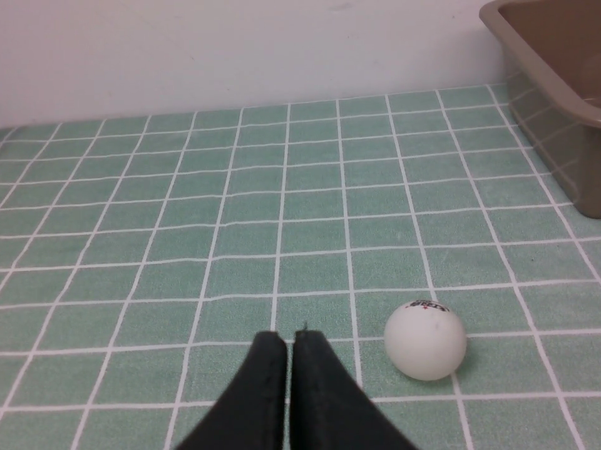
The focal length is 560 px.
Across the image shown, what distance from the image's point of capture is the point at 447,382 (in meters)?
0.284

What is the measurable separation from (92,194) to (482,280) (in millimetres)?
291

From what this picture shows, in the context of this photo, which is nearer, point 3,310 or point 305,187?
point 3,310

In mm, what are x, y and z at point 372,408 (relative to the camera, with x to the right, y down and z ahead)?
(11, 28, 85)

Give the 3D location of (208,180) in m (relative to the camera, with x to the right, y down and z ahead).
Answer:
(-0.073, -0.035, 0.443)

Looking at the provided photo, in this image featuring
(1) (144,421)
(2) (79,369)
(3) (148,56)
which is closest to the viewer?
(1) (144,421)

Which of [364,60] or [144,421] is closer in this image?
[144,421]

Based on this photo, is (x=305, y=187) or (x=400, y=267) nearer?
(x=400, y=267)

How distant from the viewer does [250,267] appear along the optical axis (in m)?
0.359

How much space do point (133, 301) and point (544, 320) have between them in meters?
0.235

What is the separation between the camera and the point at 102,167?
1.526 ft

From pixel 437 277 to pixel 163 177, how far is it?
9.08 inches

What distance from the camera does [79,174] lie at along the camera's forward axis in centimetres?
46.0

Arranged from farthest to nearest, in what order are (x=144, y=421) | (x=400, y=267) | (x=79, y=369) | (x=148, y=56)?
(x=148, y=56)
(x=400, y=267)
(x=79, y=369)
(x=144, y=421)

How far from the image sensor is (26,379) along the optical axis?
295mm

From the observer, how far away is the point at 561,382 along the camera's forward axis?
282 millimetres

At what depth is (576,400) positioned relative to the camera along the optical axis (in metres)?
0.274

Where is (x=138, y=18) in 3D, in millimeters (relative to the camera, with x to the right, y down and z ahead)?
(-143, -182, 496)

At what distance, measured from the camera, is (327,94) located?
1.807 ft

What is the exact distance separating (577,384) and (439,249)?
11.5 cm

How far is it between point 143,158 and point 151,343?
211mm

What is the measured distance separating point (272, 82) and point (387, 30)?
4.51 inches

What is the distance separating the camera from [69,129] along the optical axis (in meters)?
0.525
